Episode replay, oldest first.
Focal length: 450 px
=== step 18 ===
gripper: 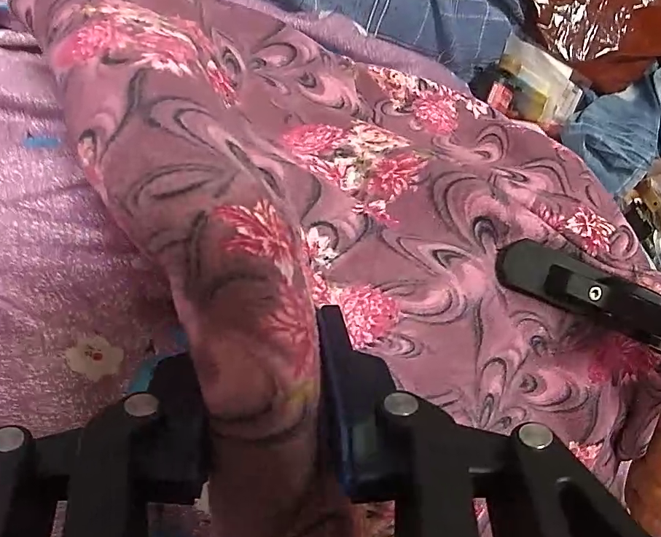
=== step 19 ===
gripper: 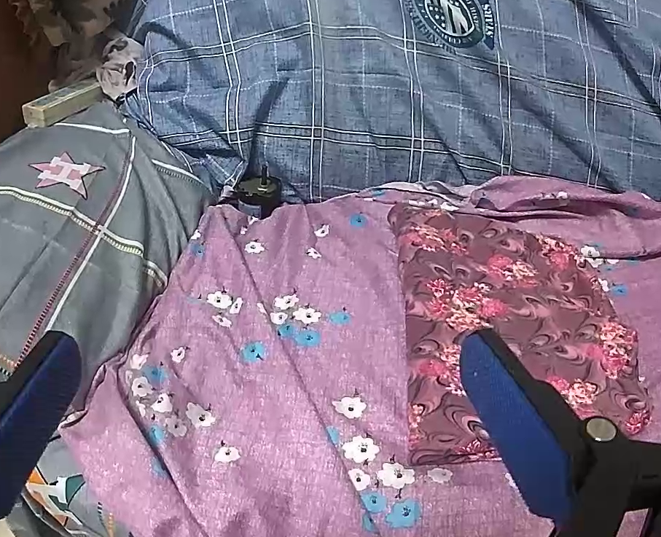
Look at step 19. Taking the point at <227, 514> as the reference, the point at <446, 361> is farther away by 0.086 meters.
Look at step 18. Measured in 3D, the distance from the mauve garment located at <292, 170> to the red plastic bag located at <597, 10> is 0.641 meters.
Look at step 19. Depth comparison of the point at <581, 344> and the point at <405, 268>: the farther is the point at <405, 268>.
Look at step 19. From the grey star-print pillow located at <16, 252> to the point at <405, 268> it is 0.398 meters.
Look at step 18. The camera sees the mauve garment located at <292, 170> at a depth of 0.156 meters.
